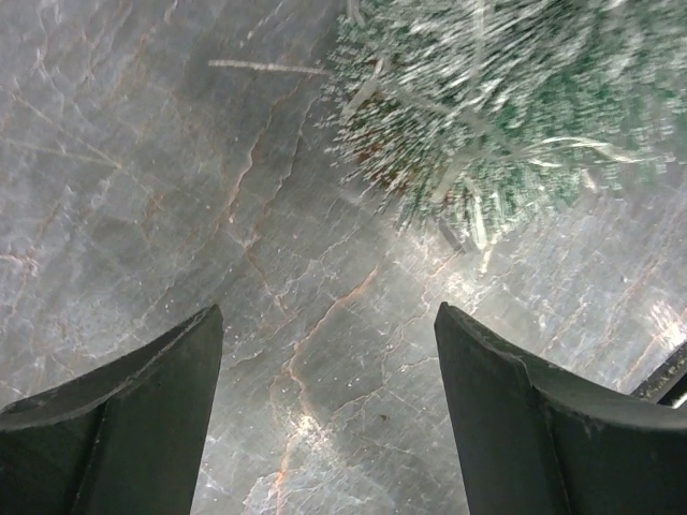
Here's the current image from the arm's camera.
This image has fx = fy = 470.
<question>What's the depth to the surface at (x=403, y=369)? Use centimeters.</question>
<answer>28.7 centimeters or so.</answer>
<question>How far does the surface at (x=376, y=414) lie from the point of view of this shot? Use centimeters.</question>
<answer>I'd say 28.4 centimeters.</answer>
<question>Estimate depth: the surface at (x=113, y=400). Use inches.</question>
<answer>Somewhere near 3.0 inches.</answer>
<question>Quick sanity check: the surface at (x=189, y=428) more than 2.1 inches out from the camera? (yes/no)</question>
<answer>yes</answer>
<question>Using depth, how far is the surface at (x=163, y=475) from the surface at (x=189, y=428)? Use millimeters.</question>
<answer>The distance is about 17 millimeters.</answer>
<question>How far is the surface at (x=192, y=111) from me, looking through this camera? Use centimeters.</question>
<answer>The surface at (x=192, y=111) sits about 25.4 centimeters away.</answer>
